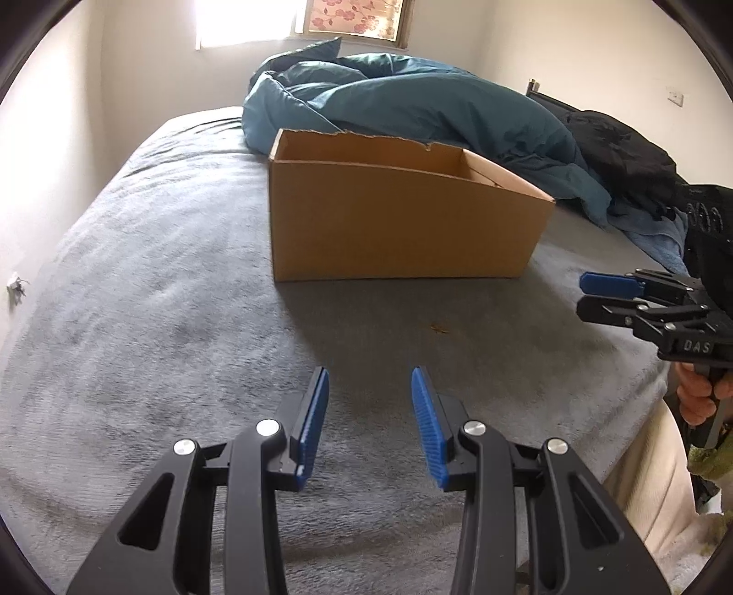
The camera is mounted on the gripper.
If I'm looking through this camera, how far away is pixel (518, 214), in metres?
approximately 0.246 metres
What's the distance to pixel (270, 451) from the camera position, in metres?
approximately 0.069 metres
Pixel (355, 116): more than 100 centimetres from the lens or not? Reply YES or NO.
NO
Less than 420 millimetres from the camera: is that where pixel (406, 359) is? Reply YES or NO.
YES
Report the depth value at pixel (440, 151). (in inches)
approximately 15.3 inches
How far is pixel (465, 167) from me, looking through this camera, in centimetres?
approximately 39.4 centimetres
